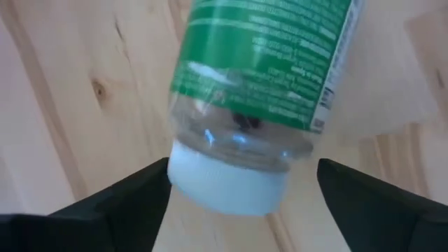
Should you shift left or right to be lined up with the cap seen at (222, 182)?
Easy: left.

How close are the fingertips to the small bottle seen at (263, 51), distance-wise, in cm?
Something like 5.9 centimetres.

